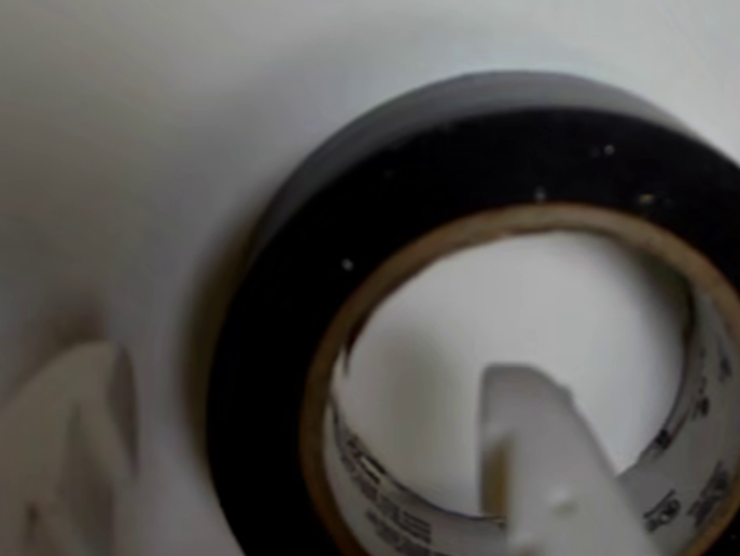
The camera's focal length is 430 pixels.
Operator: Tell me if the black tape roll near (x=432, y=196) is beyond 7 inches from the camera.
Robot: no
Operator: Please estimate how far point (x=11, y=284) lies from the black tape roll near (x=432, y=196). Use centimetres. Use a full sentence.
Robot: The distance of point (x=11, y=284) from the black tape roll near (x=432, y=196) is about 10.6 centimetres.
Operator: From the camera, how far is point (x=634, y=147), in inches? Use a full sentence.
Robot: The distance from the camera to point (x=634, y=147) is 3.0 inches.
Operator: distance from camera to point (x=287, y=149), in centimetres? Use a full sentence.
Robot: Point (x=287, y=149) sits 10.3 centimetres from the camera.
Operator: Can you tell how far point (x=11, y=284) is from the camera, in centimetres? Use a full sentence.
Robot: The camera sees point (x=11, y=284) at a depth of 11.3 centimetres.
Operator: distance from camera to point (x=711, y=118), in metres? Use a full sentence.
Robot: The depth of point (x=711, y=118) is 0.095 metres.
